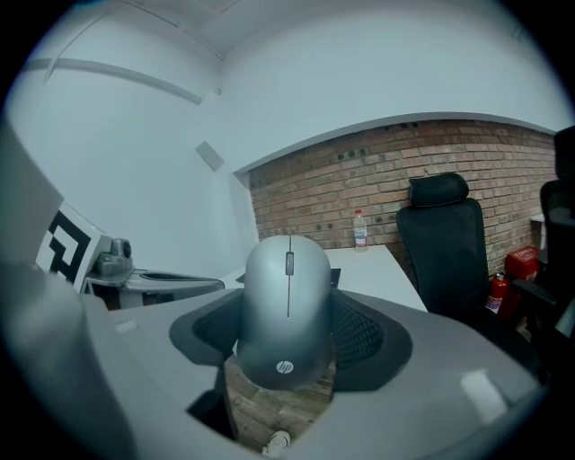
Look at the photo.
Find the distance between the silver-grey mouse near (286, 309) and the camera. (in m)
0.075 m

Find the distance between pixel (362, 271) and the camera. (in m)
0.465 m

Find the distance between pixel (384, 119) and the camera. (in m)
0.490 m

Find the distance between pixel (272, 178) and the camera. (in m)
0.978 m

